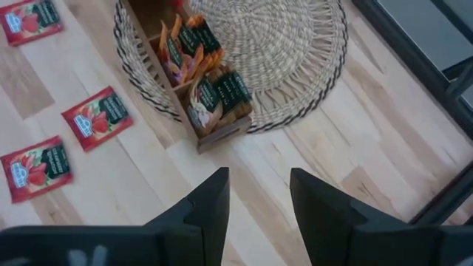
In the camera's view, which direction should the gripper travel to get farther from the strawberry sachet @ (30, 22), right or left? right
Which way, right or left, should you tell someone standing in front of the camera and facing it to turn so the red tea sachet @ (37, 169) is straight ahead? right
